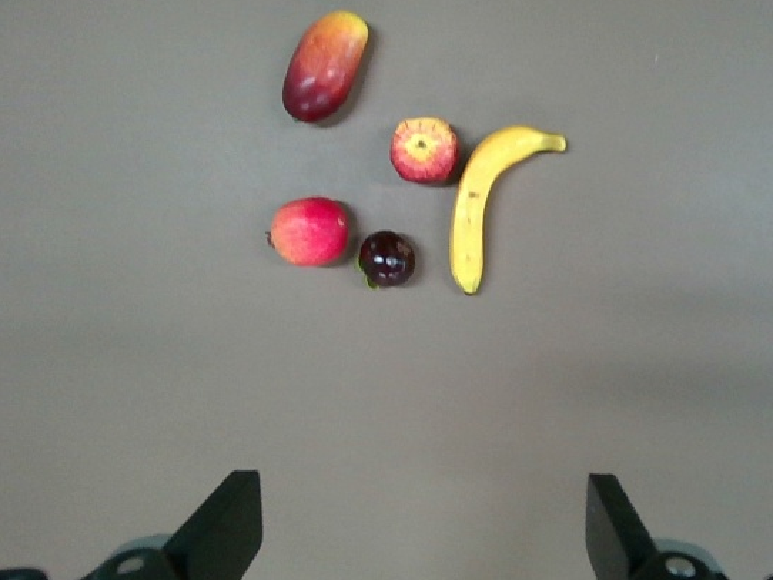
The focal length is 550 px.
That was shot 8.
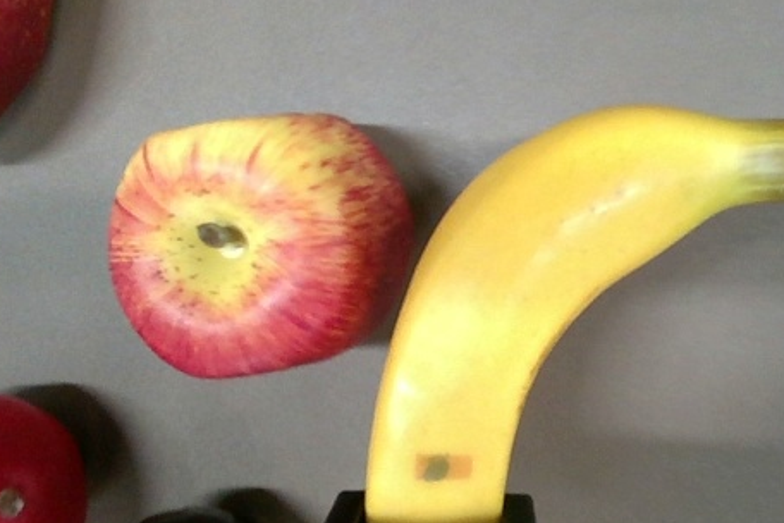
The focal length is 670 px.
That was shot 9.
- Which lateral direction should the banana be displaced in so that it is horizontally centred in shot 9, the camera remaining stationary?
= left
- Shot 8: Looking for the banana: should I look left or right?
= right
